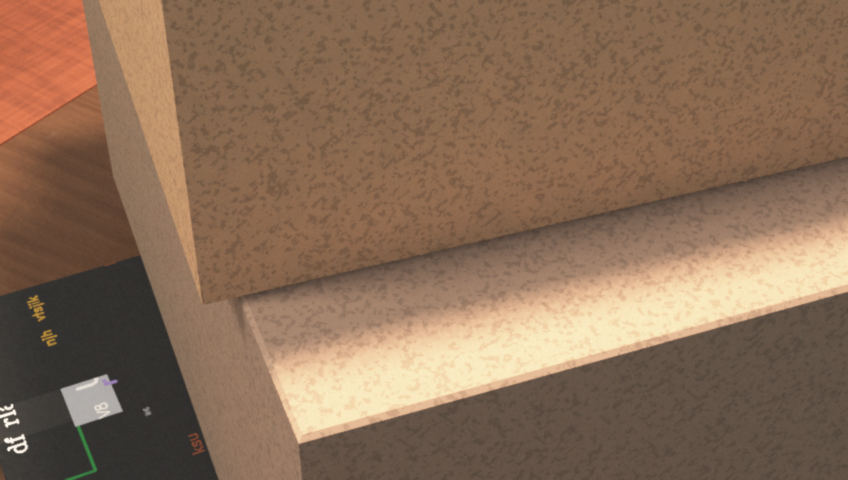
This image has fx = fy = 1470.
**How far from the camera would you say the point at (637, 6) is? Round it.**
22 cm

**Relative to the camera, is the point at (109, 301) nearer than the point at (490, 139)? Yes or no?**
no

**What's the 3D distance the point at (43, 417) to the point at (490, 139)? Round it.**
16 cm

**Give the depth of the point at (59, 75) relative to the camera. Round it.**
46 cm

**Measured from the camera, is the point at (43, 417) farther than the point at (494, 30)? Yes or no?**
yes

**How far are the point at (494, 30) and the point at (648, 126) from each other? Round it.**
4 cm

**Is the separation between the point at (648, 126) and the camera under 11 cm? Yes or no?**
no

